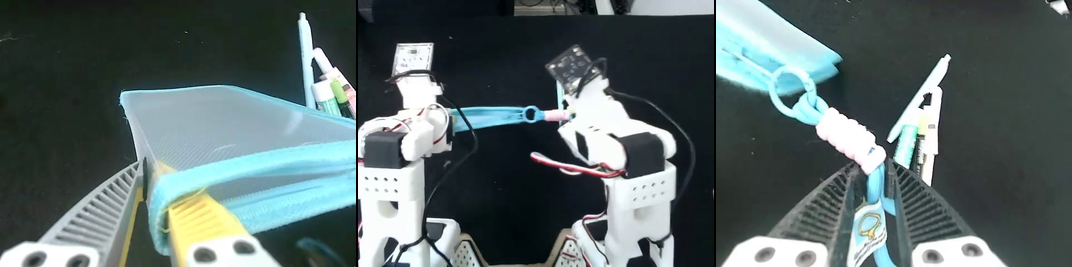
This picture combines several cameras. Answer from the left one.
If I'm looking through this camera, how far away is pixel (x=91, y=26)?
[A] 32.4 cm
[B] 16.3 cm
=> [A]
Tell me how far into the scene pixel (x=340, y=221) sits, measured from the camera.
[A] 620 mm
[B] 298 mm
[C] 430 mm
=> [B]
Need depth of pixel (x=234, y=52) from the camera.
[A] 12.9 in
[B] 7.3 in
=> [A]
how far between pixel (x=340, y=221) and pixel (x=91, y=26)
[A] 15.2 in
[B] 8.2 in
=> [A]
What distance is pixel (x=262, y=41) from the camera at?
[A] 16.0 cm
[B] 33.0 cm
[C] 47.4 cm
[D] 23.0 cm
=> [B]
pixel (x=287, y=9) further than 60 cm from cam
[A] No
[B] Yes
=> [A]
